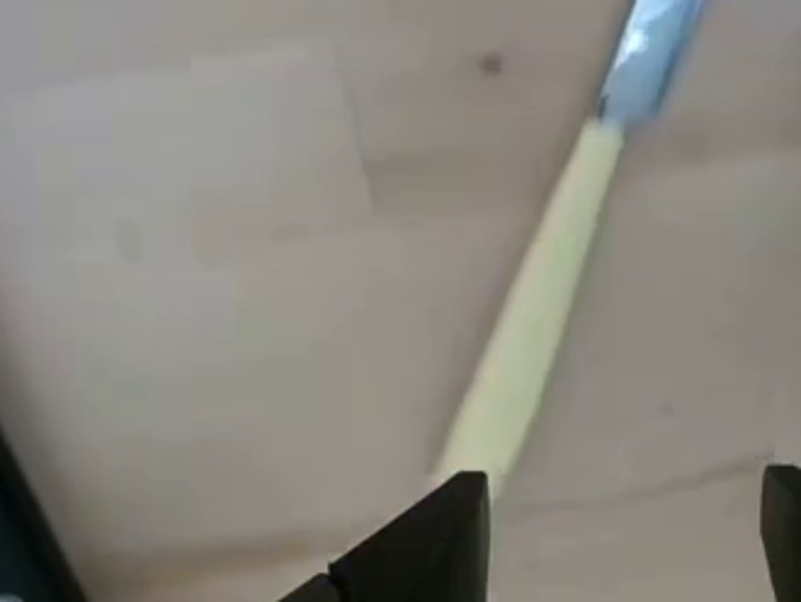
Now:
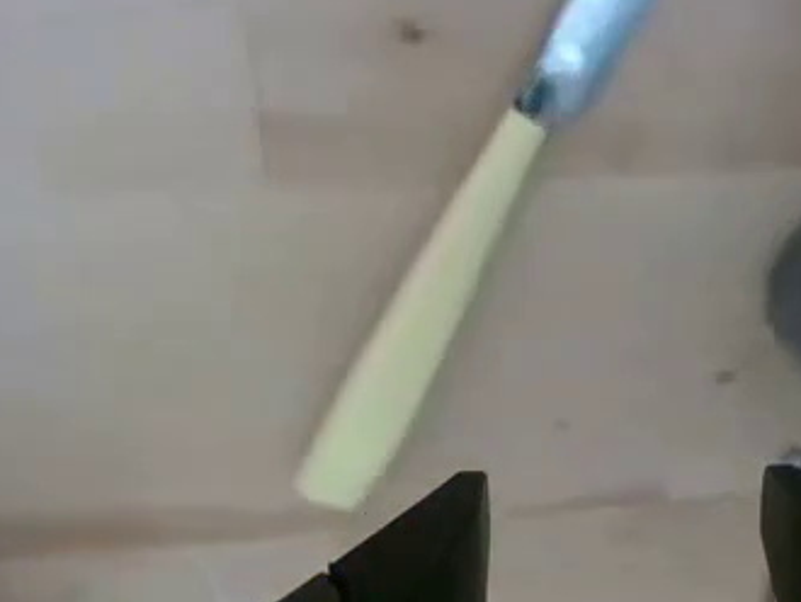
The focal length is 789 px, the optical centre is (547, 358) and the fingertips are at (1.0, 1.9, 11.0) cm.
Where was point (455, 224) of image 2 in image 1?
[551, 234]
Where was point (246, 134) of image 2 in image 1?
[355, 180]
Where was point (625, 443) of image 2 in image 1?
[733, 417]
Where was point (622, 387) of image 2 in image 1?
[725, 365]
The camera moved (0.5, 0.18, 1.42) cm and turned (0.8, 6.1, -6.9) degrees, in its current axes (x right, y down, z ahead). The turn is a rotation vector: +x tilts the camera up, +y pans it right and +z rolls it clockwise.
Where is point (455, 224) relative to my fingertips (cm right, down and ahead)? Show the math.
Same point in image 1: (551, 234)
Lens distortion: small
With the camera's turn undone = (551, 234) rotated by (-0.8, -6.1, 6.9) degrees = (481, 241)
Parallax in x = 481 - 455 = 26 px
Pixels from centre = 481 - 547 = -66 px
Depth = (focal length × move right - pixels from centre × move ahead) / parallax = (789 × 0.5 - (-66) × 1.42) / 26 = (394.5 - (-93.72)) / 26 = 488.22 / 26 = 18.8 cm
Right of the camera = (x - centre x) × depth / focal length = (455 - 547) × 18.8 / 789 = -2.2 cm
Down from the camera = (y - centre y) × depth / focal length = (224 - 358) × 18.8 / 789 = -3.2 cm
Offset = (right, down, depth) - fingertips = (-2.2, -3.2, 18.8) - (1.0, 1.9, 11.0) = (-3.2, -5.1, 7.8) cm
Would the fingertips close on that exact spot? no
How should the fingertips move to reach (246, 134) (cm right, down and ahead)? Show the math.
Same point in image 1: (355, 180)
Lens distortion: small
With the camera's turn undone = (355, 180) rotated by (-0.8, -6.1, 6.9) degrees = (287, 159)
Parallax in x = 287 - 246 = 41 px
Pixels from centre = 287 - 547 = -260 px
Depth = (focal length × move right - pixels from centre × move ahead) / parallax = (789 × 0.5 - (-260) × 1.42) / 41 = (394.5 - (-369.2)) / 41 = 763.7 / 41 = 18.6 cm
Right of the camera = (x - centre x) × depth / focal length = (246 - 547) × 18.6 / 789 = -7.1 cm
Down from the camera = (y - centre y) × depth / focal length = (134 - 358) × 18.6 / 789 = -5.3 cm
Offset = (right, down, depth) - fingertips = (-7.1, -5.3, 18.6) - (1.0, 1.9, 11.0) = (-8.1, -7.2, 7.6) cm
Would the fingertips close on that exact spot? no
